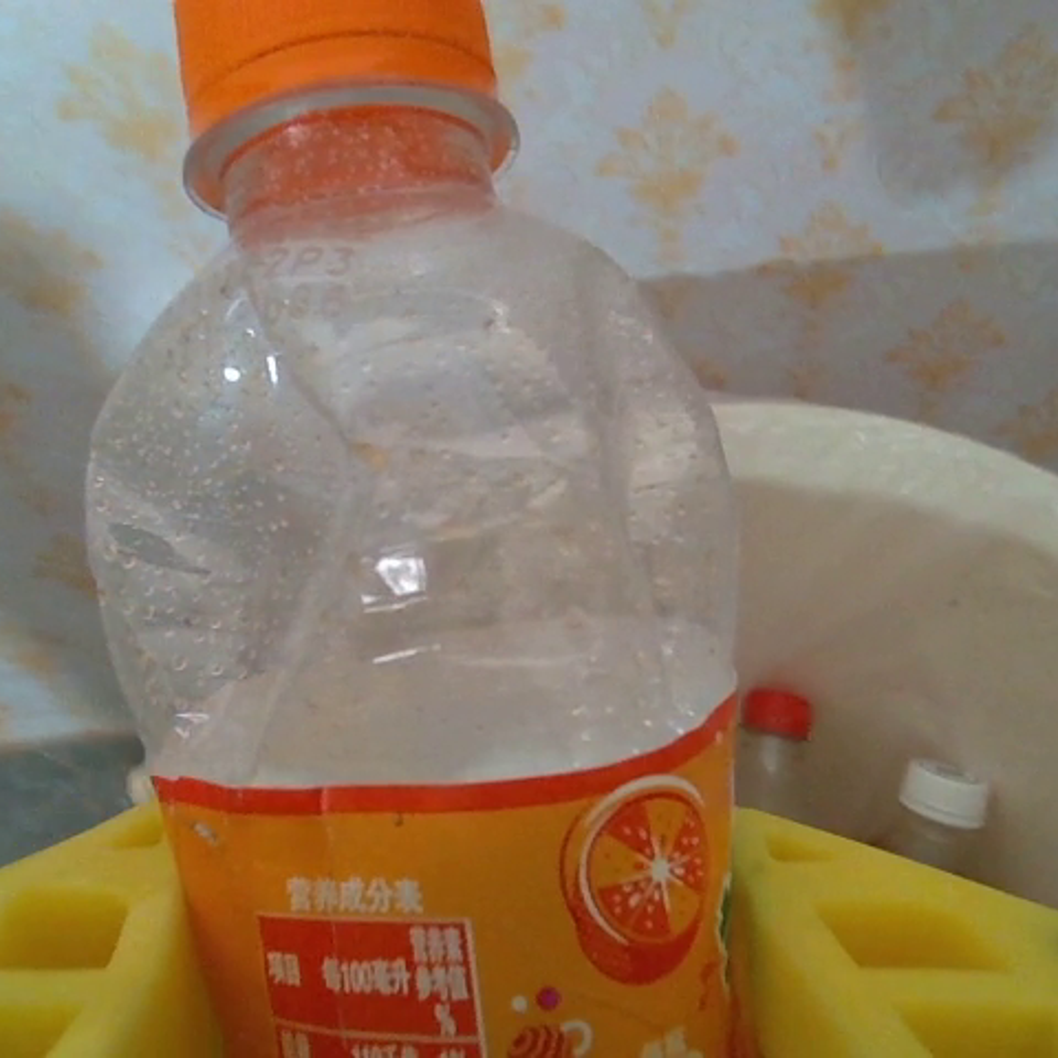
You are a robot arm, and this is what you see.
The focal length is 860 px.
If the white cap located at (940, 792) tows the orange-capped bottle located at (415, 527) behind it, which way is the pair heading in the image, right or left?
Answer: right
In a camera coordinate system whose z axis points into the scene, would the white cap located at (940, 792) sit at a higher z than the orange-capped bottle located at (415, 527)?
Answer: yes
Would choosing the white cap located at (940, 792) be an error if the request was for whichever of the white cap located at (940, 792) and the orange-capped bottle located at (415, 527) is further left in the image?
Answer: yes
